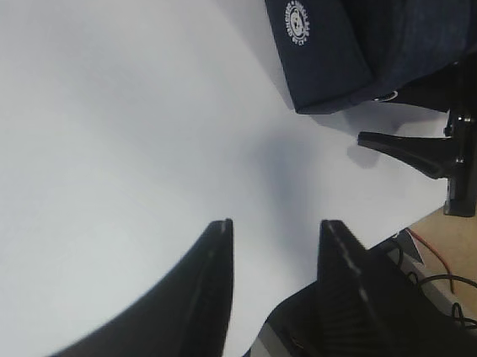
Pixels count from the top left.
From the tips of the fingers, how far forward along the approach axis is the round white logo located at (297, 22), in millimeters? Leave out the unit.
239
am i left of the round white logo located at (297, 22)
yes
